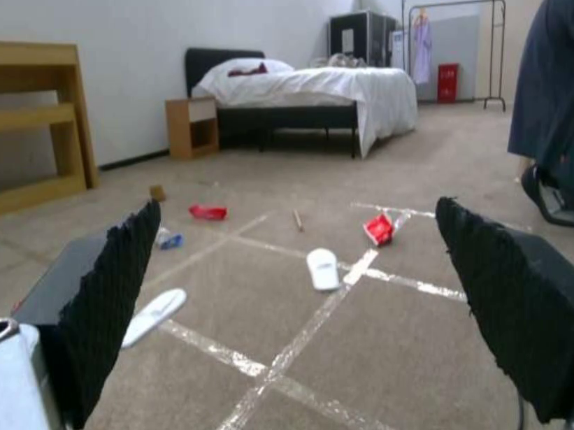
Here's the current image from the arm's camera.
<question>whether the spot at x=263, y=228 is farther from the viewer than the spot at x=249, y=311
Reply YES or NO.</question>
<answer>YES</answer>
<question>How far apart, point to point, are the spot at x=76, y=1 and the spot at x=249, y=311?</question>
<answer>About 2.83m</answer>
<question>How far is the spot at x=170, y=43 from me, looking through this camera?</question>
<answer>About 3.52m</answer>
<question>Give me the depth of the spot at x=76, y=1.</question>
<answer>About 2.74m</answer>
